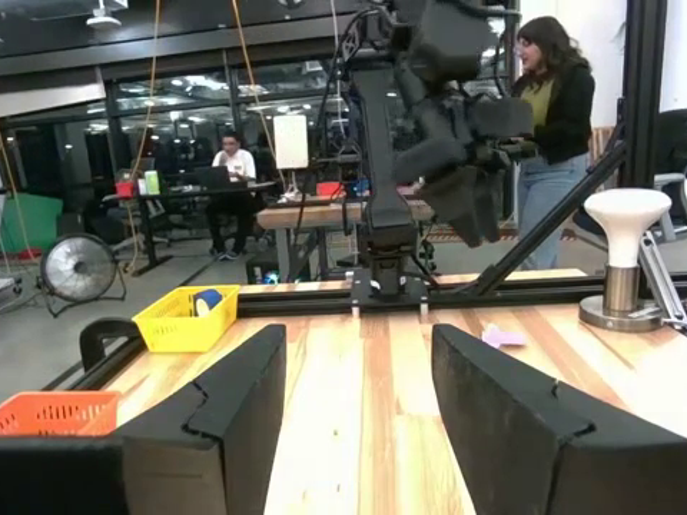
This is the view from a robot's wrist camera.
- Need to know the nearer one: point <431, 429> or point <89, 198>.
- Point <431, 429> is nearer.
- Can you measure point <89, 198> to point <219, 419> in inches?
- About 216.8 in apart.
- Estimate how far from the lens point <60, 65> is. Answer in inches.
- Roughly 179.2 in.
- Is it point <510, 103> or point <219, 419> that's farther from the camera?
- Point <510, 103> lies farther out.
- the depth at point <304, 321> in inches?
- Depth: 28.9 in.
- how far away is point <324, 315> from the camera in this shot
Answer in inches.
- Its depth is about 29.5 in.
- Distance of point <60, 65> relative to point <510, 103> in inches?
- 213.4 in
